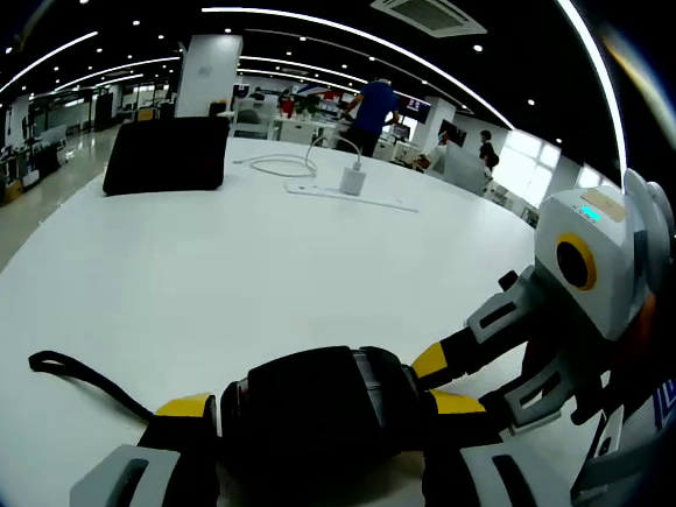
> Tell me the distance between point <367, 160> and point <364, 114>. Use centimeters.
222.8
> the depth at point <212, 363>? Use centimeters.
13.9
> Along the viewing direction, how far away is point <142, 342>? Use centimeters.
13.0
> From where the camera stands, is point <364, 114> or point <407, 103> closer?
point <364, 114>
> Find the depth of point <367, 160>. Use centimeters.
95.2
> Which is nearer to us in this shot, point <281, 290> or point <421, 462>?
point <421, 462>
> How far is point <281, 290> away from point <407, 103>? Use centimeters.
393.8
